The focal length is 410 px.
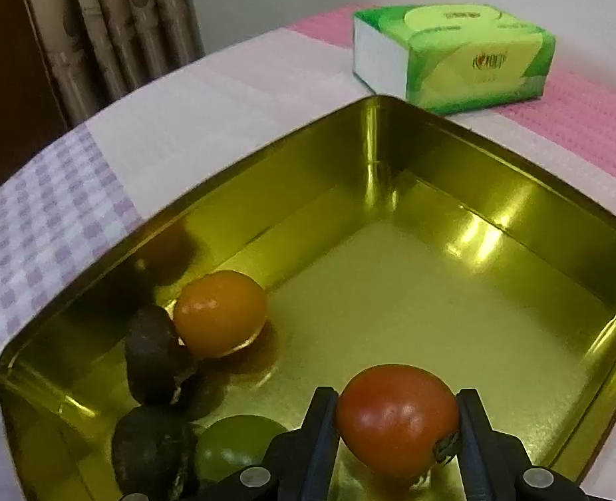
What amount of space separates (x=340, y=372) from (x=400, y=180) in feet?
0.37

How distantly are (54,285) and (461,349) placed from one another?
237mm

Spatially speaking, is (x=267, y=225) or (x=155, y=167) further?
(x=155, y=167)

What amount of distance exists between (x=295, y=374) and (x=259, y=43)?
356 mm

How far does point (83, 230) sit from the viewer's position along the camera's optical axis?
0.25 m

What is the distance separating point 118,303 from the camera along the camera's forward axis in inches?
6.51

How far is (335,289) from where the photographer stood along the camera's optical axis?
0.18m

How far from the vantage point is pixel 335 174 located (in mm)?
216

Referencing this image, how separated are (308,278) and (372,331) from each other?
0.130ft

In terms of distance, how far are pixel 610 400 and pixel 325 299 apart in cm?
12.1

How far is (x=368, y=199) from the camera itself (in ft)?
0.70

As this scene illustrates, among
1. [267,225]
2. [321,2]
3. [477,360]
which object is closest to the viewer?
[477,360]

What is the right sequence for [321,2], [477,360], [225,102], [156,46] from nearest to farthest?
[477,360], [225,102], [321,2], [156,46]

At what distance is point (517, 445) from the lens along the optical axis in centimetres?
7.8

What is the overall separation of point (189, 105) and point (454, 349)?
28.7cm

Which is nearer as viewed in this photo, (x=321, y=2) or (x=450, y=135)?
(x=450, y=135)

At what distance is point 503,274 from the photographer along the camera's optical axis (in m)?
0.17

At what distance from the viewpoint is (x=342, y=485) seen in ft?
0.42

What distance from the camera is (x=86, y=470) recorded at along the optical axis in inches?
5.63

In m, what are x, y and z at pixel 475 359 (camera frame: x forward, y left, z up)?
(0.148, -0.065, -0.043)

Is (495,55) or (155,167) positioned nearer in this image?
(495,55)

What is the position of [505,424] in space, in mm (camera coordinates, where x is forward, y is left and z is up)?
(129, -71, -64)

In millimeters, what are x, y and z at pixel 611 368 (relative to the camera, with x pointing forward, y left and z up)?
(130, -122, -47)
